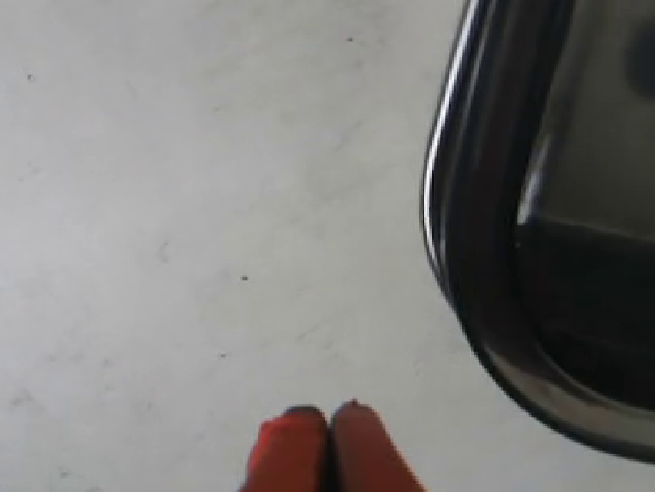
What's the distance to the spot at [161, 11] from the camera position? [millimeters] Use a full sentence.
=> Relative to the camera, the spot at [161, 11] sits at a depth of 183 millimeters.
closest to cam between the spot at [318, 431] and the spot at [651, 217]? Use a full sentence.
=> Depth-wise, of the spot at [318, 431] and the spot at [651, 217], the nearer is the spot at [318, 431].
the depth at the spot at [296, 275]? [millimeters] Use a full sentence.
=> Looking through the camera, the spot at [296, 275] is about 204 millimeters away.
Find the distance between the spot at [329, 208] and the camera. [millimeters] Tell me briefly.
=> The depth at the spot at [329, 208] is 198 millimeters.
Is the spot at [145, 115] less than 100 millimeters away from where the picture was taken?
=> no
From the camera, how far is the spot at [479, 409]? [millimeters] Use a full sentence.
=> The distance between the lens and the spot at [479, 409] is 216 millimeters.
